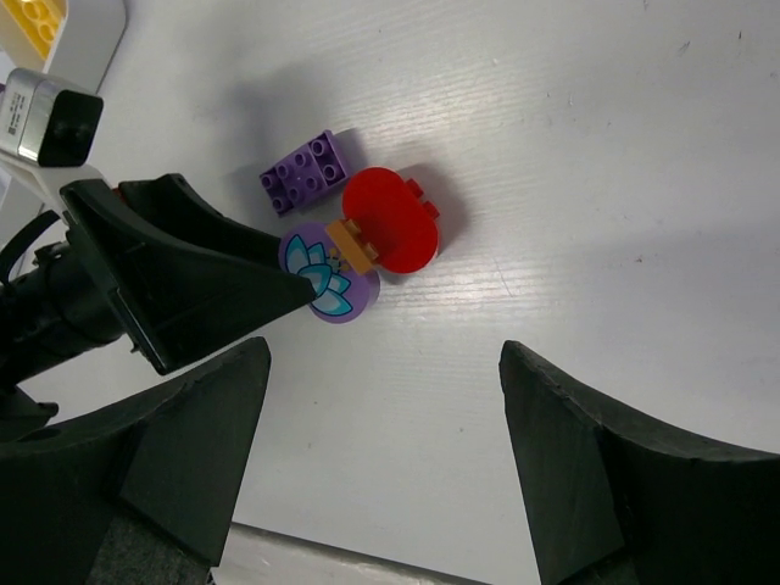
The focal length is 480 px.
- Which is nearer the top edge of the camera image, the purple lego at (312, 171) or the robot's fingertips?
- The purple lego at (312, 171).
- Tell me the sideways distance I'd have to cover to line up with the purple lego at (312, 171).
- Left 2.0 inches.
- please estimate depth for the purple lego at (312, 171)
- 11.6 inches.
